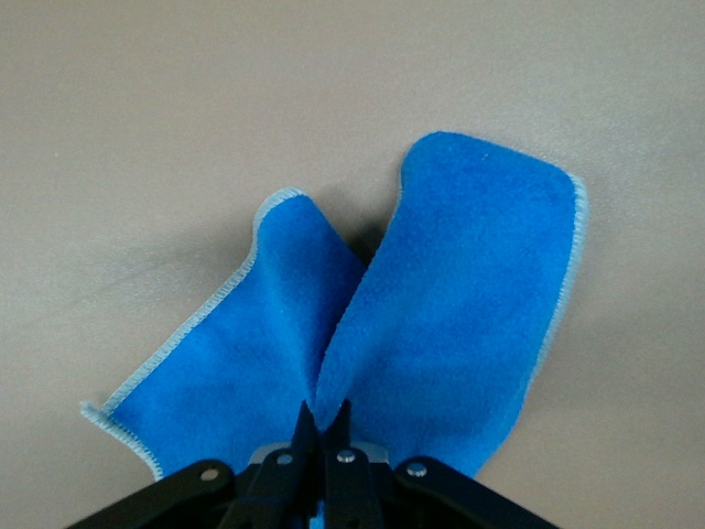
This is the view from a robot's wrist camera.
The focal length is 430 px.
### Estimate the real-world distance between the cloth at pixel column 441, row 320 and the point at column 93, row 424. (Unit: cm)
about 18.0cm

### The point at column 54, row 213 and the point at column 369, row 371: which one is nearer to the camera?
the point at column 369, row 371

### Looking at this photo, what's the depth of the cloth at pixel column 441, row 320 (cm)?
about 16.5cm

